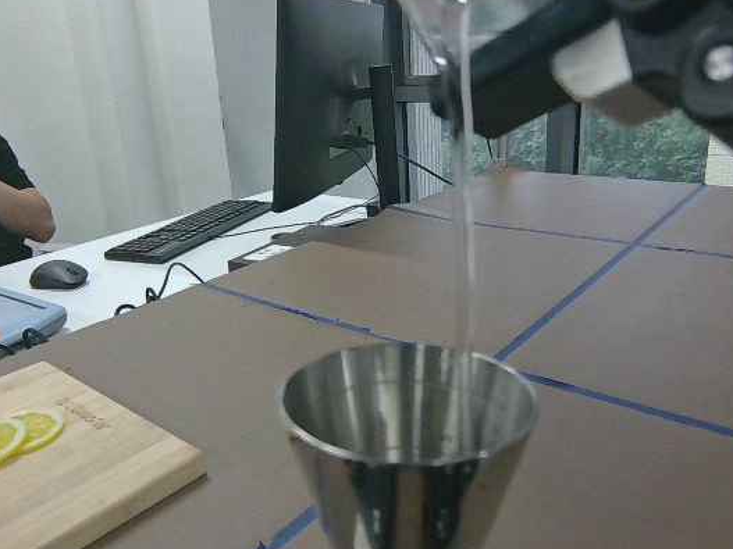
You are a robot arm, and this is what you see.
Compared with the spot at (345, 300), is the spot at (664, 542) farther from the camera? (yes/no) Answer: no
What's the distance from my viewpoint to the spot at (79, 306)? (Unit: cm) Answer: ~103.3 cm
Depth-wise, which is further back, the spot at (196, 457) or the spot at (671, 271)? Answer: the spot at (671, 271)
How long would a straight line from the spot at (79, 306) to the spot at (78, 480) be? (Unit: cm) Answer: ~68.9 cm
